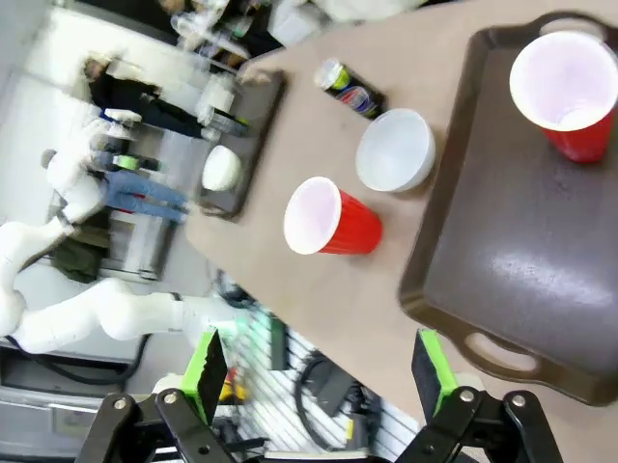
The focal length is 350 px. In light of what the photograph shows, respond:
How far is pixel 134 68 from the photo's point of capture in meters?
3.39

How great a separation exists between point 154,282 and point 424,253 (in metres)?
4.49

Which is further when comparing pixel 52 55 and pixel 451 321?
pixel 52 55

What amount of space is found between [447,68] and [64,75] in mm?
4198

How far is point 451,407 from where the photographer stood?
8.8 cm

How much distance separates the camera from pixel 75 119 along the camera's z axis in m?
3.17

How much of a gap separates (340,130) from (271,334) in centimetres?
51.6

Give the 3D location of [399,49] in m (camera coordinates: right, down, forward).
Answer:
(0.149, -0.317, 0.516)

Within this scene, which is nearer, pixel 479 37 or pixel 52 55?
pixel 479 37

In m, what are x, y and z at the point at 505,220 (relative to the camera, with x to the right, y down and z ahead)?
(0.213, -0.020, 0.343)

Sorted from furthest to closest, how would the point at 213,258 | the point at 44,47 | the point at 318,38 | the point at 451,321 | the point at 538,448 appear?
the point at 44,47 → the point at 213,258 → the point at 318,38 → the point at 451,321 → the point at 538,448

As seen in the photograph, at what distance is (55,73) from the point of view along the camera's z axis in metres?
2.88

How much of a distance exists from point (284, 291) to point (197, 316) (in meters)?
0.42

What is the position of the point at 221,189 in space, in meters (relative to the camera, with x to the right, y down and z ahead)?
(-0.226, -0.126, 0.868)

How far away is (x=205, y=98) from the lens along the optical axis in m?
3.58

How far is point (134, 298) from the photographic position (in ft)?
2.74

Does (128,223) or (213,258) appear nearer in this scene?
(213,258)

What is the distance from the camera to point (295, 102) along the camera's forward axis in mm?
726

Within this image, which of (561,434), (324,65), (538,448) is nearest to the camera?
(538,448)

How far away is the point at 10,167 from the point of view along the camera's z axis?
9.316ft

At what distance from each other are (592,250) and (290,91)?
0.68 meters

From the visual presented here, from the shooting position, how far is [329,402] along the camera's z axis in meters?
0.66

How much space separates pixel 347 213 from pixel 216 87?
3.54 meters
